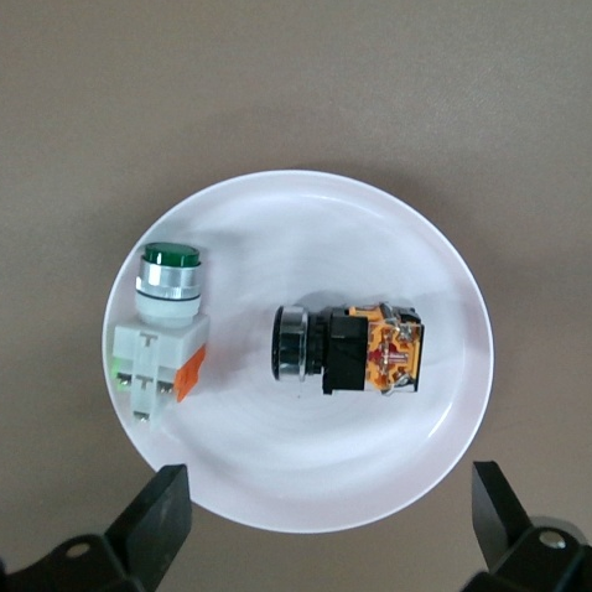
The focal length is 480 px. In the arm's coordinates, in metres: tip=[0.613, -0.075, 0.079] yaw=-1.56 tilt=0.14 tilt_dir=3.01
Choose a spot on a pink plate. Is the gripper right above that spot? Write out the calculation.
Pink plate: pixel (335, 234)
Spot straight below the gripper: (339, 395)
Gap right in the image ≈ -0.002 m
Gap up in the image ≈ 0.070 m
Image right, in the arm's axes = (cos(yaw), sin(yaw)) = (cos(-1.56), sin(-1.56)) = (0.011, -1.000)
Image up, in the arm's axes = (-sin(yaw), cos(yaw)) = (1.000, 0.011)
Move = gap right · image right + gap up · image up = -0.002 · (0.011, -1.000) + 0.070 · (1.000, 0.011) = (0.070, 0.003) m
Goal = tip + move = (0.613, -0.075) + (0.070, 0.003) = (0.683, -0.072) m
Length of the move = √(0.070² + 0.003²) = 0.070 m
Lined up (within 0.02 m)? 0.070 ≥ 0.02, so no
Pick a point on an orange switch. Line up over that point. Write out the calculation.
Orange switch: pixel (348, 349)
Spot straight below the gripper: (339, 395)
Gap right in the image ≈ 0.004 m
Gap up in the image ≈ 0.022 m
Image right, in the arm's axes = (cos(yaw), sin(yaw)) = (cos(-1.56), sin(-1.56)) = (0.011, -1.000)
Image up, in the arm's axes = (-sin(yaw), cos(yaw)) = (1.000, 0.011)
Move = gap right · image right + gap up · image up = 0.004 · (0.011, -1.000) + 0.022 · (1.000, 0.011) = (0.022, -0.004) m
Goal = tip + move = (0.613, -0.075) + (0.022, -0.004) = (0.635, -0.079) m
Length of the move = √(0.022² + (-0.004)²) = 0.022 m
Lined up before the move (within 0.02 m)? 0.022 ≥ 0.02, so no
